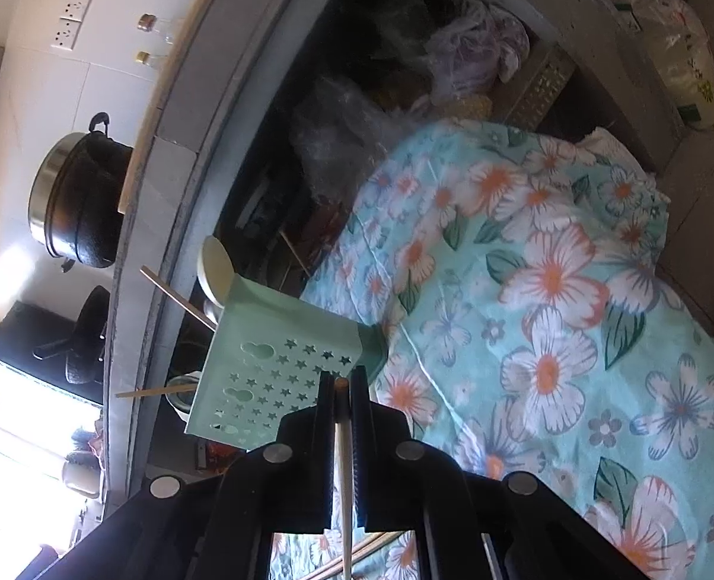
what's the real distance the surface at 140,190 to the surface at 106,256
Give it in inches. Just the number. 13
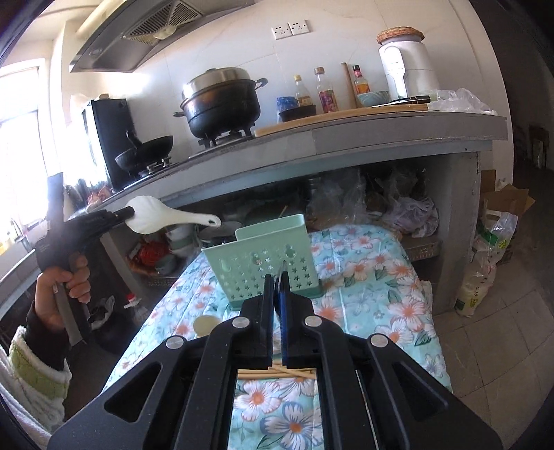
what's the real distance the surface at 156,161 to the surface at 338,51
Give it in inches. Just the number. 38
